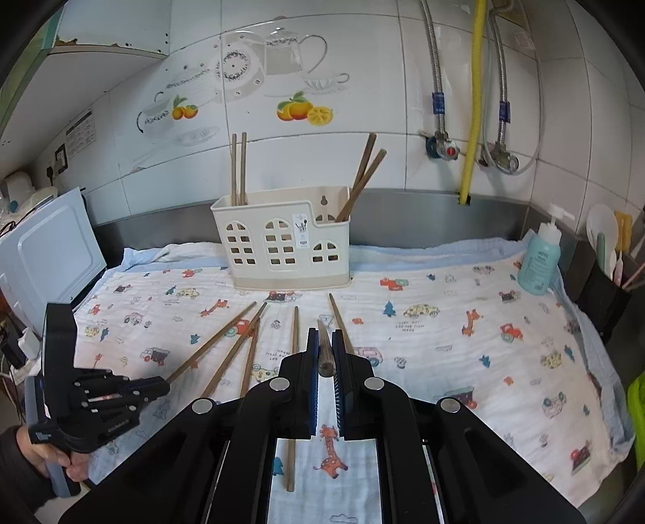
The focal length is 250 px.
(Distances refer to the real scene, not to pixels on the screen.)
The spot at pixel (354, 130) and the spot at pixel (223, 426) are 0.45 metres apart.
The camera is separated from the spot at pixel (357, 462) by 0.17 metres.
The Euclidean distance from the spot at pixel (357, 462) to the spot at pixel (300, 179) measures 0.44 metres.
